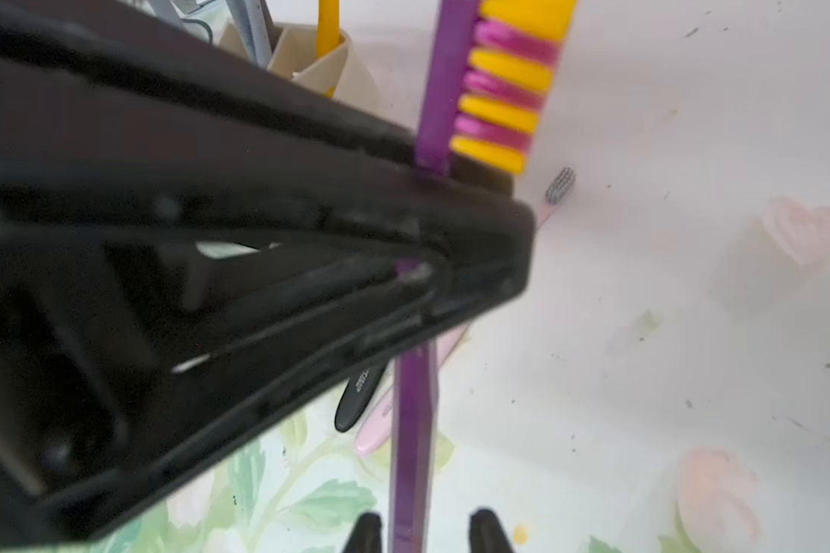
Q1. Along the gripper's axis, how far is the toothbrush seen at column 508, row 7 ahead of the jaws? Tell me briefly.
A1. About 1.3 centimetres along the axis.

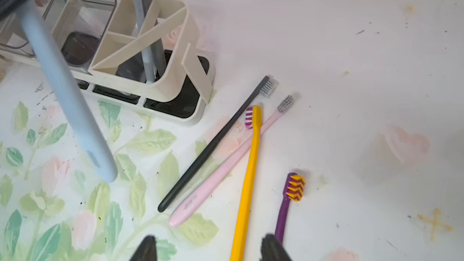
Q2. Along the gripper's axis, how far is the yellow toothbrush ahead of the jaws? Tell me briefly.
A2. About 11.9 centimetres along the axis.

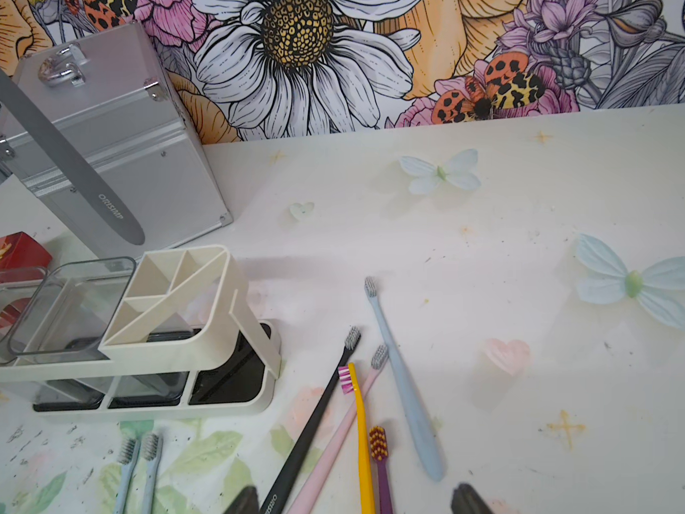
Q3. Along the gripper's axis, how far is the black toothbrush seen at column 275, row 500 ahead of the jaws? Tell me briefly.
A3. About 9.9 centimetres along the axis.

